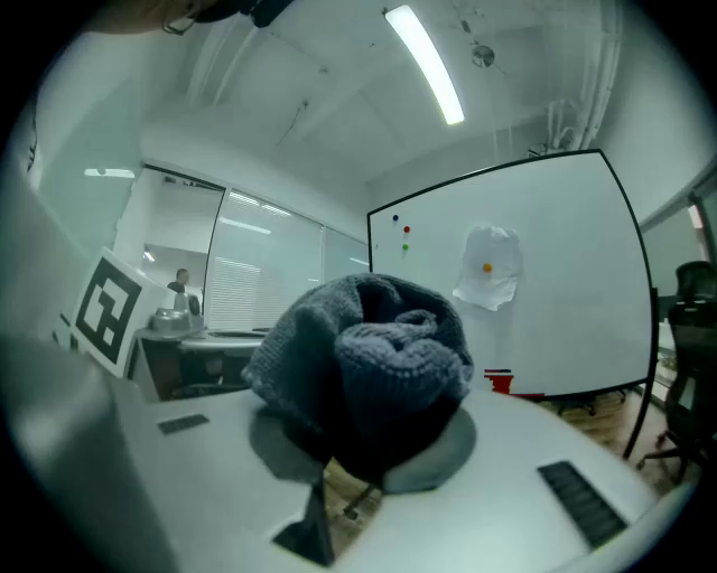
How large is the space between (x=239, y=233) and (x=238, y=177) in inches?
25.86

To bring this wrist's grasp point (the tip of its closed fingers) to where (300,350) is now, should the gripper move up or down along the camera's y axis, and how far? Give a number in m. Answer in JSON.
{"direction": "up", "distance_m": 0.026}

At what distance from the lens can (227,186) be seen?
4.262 ft

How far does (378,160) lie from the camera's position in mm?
2608

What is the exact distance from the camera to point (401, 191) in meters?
2.825

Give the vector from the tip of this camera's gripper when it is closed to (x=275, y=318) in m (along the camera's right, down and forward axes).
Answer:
(-0.929, 0.295, 1.541)

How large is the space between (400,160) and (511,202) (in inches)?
113.31

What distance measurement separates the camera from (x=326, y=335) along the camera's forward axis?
0.068 m

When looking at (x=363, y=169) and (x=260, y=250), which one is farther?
(x=363, y=169)

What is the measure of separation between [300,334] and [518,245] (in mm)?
700

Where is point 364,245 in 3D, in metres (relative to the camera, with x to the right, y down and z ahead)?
(0.018, -0.740, 3.070)

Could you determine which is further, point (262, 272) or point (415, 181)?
point (415, 181)

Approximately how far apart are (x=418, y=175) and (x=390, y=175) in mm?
592

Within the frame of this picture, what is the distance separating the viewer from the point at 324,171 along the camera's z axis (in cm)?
237.2

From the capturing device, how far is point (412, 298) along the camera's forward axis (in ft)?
0.309

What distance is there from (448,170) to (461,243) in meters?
2.607

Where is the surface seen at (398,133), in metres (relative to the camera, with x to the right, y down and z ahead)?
(0.530, -2.337, 2.051)

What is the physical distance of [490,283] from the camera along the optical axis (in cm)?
52.1

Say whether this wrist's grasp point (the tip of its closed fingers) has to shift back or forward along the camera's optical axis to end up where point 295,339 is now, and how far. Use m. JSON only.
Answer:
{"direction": "back", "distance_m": 0.040}

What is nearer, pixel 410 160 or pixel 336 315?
pixel 336 315

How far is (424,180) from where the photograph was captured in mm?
2553

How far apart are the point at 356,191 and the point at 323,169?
810 mm

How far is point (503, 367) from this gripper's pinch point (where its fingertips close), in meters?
0.645

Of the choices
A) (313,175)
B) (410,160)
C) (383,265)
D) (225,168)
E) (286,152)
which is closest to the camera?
(383,265)

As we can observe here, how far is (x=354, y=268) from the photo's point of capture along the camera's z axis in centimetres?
277.2

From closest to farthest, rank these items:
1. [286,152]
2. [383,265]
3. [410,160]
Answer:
[383,265]
[286,152]
[410,160]

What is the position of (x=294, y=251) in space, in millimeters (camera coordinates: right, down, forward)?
(-832, -411, 1914)
